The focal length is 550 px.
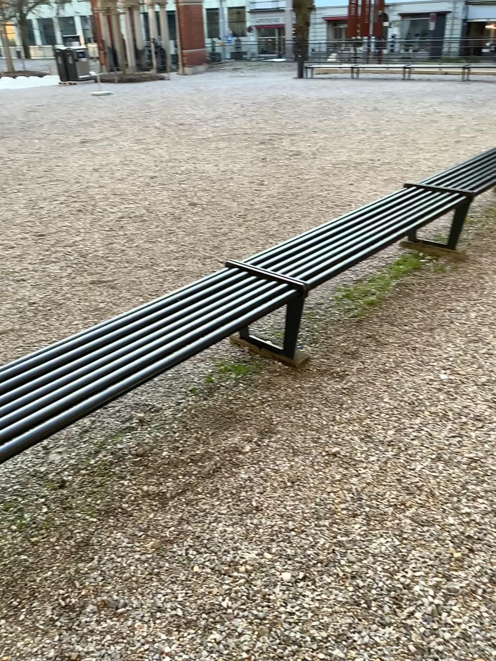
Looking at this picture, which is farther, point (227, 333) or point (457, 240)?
point (457, 240)

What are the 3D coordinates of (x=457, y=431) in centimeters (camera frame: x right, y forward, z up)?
(91, 237, -47)

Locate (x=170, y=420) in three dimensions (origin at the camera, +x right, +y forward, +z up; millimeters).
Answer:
(-354, 2533, -452)

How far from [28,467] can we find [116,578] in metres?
0.74

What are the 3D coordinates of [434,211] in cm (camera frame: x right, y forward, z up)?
(139, 406, 83)

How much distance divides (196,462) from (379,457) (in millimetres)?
761

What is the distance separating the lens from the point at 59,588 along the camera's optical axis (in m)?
1.78

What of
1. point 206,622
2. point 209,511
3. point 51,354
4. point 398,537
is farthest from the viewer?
point 51,354

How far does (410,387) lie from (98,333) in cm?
151

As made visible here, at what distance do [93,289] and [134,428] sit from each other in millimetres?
1751

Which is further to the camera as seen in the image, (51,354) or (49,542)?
(51,354)

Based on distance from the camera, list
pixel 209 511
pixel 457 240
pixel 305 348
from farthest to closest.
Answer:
pixel 457 240 > pixel 305 348 > pixel 209 511

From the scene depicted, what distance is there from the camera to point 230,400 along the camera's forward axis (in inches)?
105

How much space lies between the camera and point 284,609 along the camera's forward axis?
5.51 ft

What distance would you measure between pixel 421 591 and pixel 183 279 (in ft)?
9.36

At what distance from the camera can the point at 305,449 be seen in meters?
2.33

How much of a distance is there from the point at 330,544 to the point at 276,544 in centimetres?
19

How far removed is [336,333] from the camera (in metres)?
3.23

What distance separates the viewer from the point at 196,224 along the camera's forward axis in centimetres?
495

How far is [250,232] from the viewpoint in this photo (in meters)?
4.77

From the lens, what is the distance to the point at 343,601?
5.56ft

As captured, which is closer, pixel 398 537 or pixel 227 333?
pixel 398 537

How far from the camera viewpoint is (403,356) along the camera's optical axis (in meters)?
2.95
